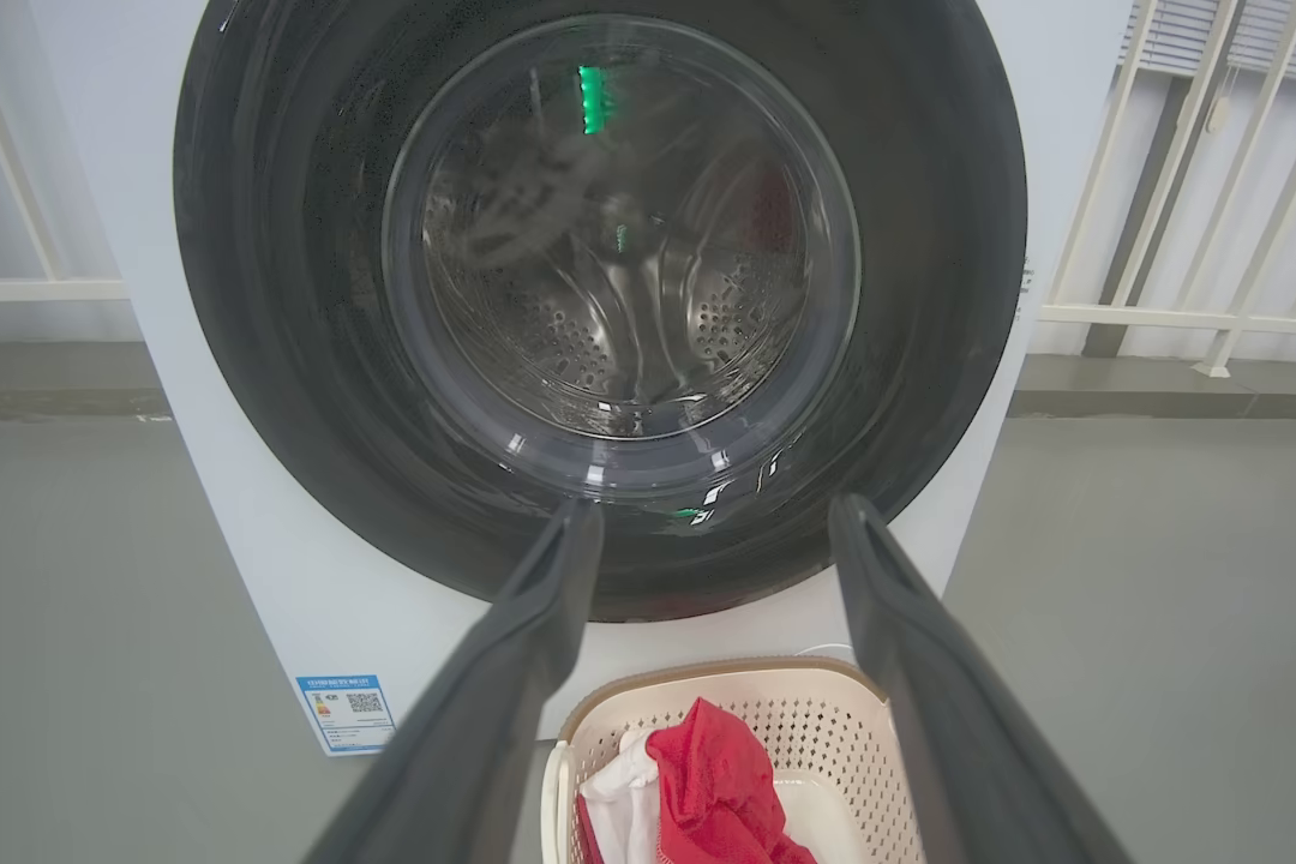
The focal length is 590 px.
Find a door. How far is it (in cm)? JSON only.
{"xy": [307, 300], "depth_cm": 34.4}
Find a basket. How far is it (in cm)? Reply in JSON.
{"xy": [823, 721], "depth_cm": 57.3}
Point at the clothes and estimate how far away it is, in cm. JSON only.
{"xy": [714, 793], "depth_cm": 41.2}
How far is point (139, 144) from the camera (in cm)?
30.2
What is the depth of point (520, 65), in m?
0.324
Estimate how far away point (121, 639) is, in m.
0.704
